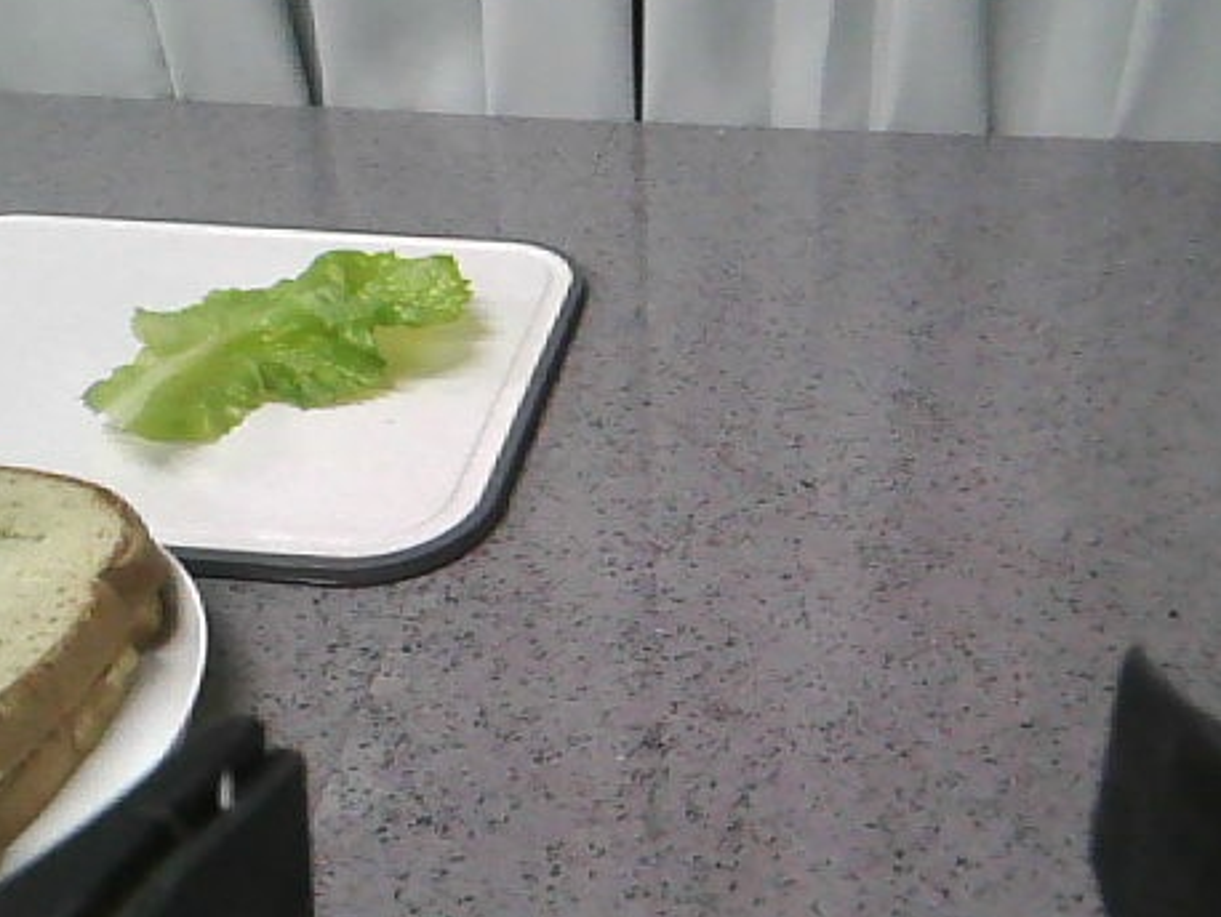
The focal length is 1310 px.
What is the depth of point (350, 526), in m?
0.431
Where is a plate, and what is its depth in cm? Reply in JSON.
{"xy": [158, 705], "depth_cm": 35.8}
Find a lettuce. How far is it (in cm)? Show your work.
Pixel: (230, 353)
Endpoints: (88, 404), (468, 287)
Apparent size = sqrt((468 - 88)^2 + (404 - 287)^2) = 398 px
Physical size ≈ 14.8 cm
Distance from the camera = focal length * physical size / apparent size = 1310 * 14.8 / 398 = 48.7 cm
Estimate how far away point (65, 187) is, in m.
0.684
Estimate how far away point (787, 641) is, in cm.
39.5
